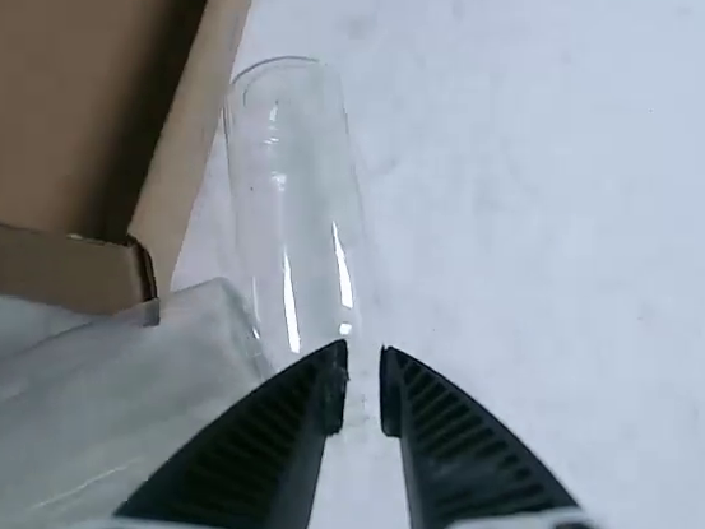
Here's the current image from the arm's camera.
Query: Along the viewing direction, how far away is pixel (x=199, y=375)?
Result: I'd estimate 0.172 m.
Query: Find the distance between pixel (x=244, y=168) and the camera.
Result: 0.204 m or so.
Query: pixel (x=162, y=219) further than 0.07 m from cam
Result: yes
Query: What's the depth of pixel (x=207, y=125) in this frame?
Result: I'd say 0.187 m.
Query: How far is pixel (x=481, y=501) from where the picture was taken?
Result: Approximately 0.084 m.
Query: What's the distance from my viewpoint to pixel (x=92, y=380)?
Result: 0.165 m from the camera.
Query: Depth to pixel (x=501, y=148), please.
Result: Around 0.239 m.
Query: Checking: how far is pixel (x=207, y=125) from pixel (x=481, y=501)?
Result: It comes to 0.146 m.
